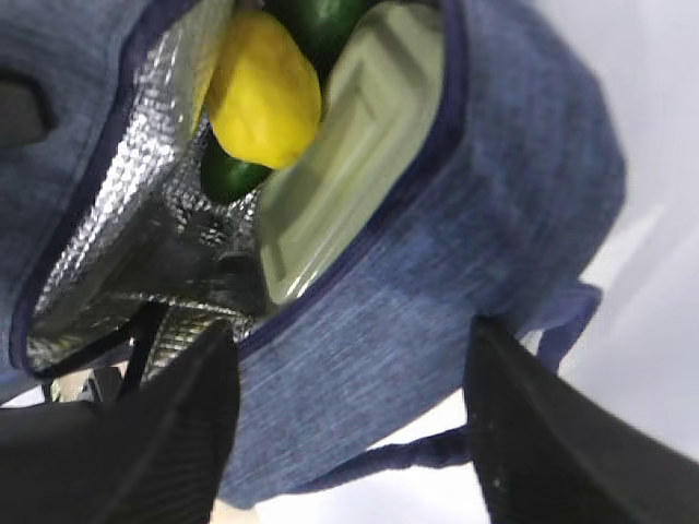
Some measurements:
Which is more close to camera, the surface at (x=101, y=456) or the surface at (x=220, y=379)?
the surface at (x=101, y=456)
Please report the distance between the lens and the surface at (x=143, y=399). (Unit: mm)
84mm
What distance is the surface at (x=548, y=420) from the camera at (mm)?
78mm
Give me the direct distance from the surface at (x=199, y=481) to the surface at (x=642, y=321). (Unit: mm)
185mm
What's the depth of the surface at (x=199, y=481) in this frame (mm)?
93mm
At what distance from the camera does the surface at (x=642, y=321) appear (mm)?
213mm
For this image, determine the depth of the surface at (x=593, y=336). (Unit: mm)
223mm
